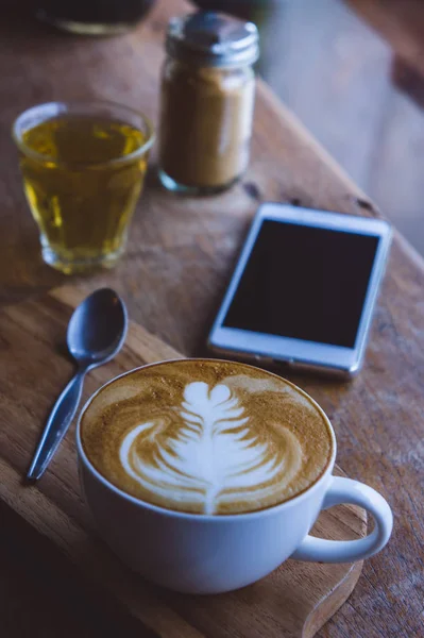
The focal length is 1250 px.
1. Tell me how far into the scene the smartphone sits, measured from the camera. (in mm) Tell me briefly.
The camera is separated from the smartphone by 704 mm.
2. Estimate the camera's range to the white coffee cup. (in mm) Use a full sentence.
Relative to the camera, the white coffee cup sits at a depth of 507 mm.
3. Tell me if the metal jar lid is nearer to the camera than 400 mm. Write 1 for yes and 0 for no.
0
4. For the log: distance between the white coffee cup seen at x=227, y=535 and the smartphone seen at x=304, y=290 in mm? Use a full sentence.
Measured point to point, the white coffee cup seen at x=227, y=535 and the smartphone seen at x=304, y=290 are 227 mm apart.
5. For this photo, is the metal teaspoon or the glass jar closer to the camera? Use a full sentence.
Depth-wise, of the metal teaspoon and the glass jar, the nearer is the metal teaspoon.
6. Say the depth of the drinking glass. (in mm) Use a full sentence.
As far as I can tell, the drinking glass is 695 mm from the camera.
